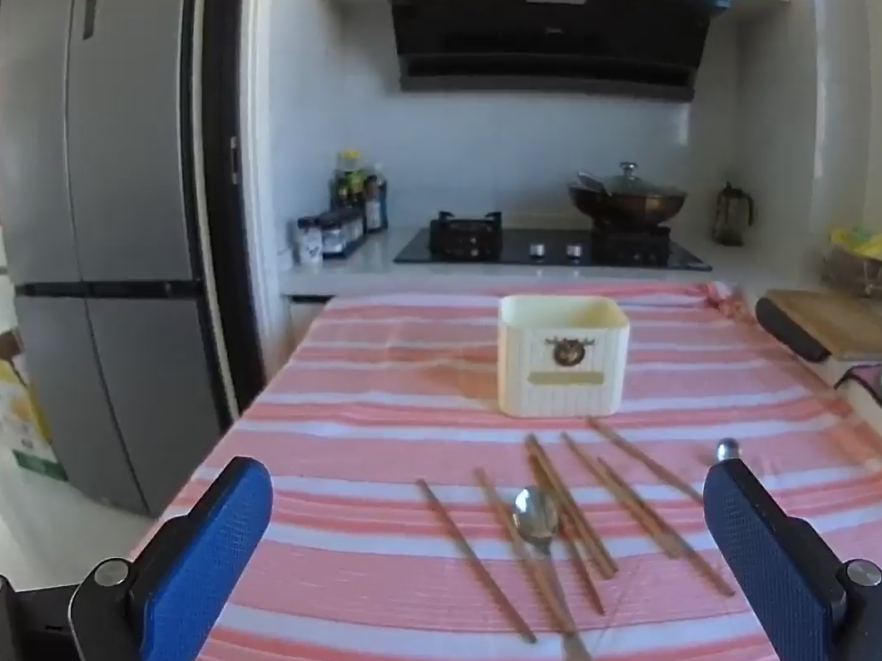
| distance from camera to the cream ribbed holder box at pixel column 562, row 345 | 62 cm |
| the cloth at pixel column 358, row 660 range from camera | 31 cm |
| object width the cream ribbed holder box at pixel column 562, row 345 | 16 cm |
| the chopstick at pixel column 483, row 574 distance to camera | 40 cm |
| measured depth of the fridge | 93 cm |
